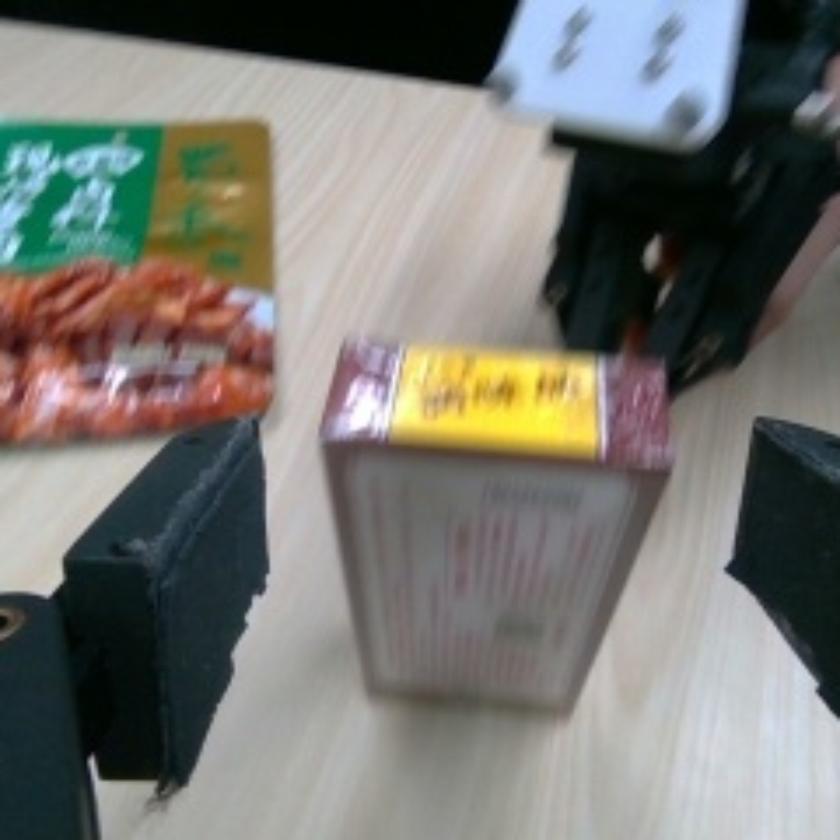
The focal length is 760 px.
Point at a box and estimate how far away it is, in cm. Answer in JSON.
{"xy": [495, 446], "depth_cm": 14.4}
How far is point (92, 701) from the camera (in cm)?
6.5
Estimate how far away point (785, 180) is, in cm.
19.9
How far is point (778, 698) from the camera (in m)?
0.218
